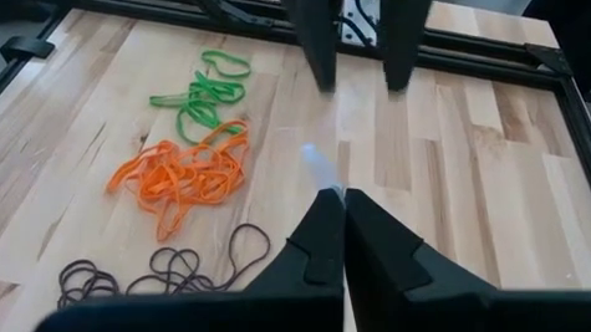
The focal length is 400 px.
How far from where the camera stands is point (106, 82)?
504 mm

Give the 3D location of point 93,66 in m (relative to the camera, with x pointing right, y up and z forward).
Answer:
(-0.257, 0.127, 0.517)

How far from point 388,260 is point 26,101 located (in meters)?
0.530

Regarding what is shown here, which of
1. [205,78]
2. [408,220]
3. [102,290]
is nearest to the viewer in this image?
[102,290]

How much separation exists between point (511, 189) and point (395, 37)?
1.268ft

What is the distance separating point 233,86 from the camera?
51.8 centimetres

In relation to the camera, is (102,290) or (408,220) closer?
(102,290)

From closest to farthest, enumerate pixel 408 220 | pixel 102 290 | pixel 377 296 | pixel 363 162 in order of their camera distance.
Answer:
pixel 377 296
pixel 102 290
pixel 408 220
pixel 363 162

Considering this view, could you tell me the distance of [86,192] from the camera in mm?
416

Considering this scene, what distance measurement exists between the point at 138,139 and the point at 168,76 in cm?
10.6

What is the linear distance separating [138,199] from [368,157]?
256 millimetres

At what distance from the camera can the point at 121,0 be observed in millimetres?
579

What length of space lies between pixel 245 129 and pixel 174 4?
0.252m

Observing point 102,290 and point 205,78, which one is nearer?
point 102,290

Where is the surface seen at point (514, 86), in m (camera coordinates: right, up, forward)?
(0.321, 0.117, 0.577)

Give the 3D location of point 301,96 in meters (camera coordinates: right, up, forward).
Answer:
(0.008, 0.091, 0.523)

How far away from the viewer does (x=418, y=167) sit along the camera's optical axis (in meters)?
0.476

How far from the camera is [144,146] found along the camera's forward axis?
45.4 cm

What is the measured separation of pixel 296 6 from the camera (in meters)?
0.154

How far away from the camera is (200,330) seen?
37mm

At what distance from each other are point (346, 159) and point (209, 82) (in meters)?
0.200

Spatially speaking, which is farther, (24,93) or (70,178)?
(24,93)

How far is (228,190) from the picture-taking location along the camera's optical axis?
42.6cm
